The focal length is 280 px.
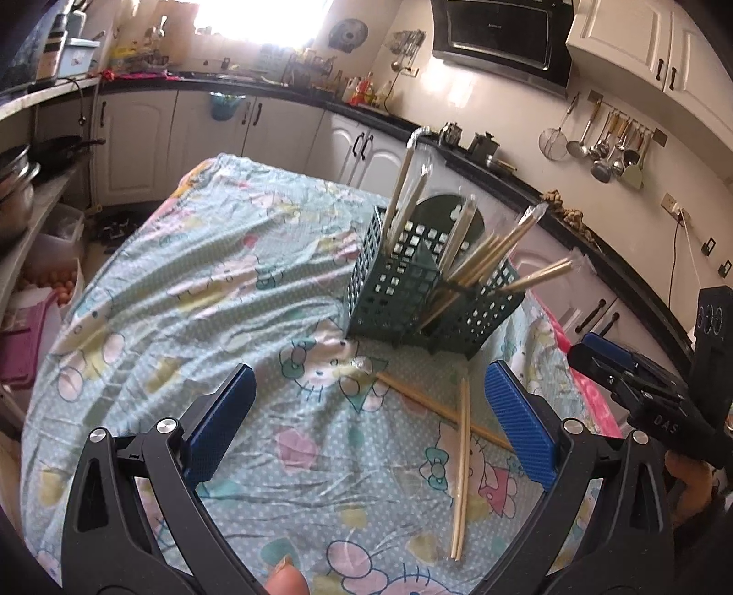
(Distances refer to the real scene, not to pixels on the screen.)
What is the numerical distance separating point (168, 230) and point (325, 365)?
0.28 meters

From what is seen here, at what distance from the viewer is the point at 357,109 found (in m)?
1.25

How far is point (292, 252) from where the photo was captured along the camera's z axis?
14.61 inches

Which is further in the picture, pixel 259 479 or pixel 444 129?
pixel 444 129

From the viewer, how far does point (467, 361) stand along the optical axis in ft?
1.08

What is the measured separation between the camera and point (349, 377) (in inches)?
9.91

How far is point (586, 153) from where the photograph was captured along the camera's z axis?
86.6 centimetres

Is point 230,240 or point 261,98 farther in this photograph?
point 261,98

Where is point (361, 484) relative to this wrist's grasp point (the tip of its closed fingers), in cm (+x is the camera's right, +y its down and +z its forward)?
(-0.3, 11.0, 4.7)

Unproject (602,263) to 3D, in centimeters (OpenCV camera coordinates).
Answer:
(61.9, -7.4, 54.7)

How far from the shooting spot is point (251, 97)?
1.06 m

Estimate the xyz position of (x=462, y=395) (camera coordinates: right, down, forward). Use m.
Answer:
(0.102, 0.110, 0.274)

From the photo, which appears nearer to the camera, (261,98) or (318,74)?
(261,98)

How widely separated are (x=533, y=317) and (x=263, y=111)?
4.772 feet

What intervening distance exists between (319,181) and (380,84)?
5.352 ft

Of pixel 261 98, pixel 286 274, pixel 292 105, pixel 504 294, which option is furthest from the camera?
pixel 292 105

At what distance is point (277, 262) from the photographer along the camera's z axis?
1.124ft

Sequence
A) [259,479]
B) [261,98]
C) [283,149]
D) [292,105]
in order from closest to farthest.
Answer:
1. [259,479]
2. [261,98]
3. [292,105]
4. [283,149]

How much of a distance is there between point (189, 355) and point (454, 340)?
0.28m

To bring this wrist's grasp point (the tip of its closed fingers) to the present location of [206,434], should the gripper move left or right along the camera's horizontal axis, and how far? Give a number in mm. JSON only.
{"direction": "left", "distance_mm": 48}

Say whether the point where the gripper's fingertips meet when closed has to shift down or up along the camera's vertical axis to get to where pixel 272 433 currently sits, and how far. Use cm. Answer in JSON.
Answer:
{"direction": "down", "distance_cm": 7.2}

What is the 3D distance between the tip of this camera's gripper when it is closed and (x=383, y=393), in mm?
137

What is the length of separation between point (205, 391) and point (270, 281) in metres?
0.16

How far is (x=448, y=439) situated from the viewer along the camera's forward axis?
0.770 ft

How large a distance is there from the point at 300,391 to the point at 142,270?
21.9cm

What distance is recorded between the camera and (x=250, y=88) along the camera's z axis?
102.4 centimetres

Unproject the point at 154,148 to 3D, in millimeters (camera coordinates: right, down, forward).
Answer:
(-1005, -682, 927)
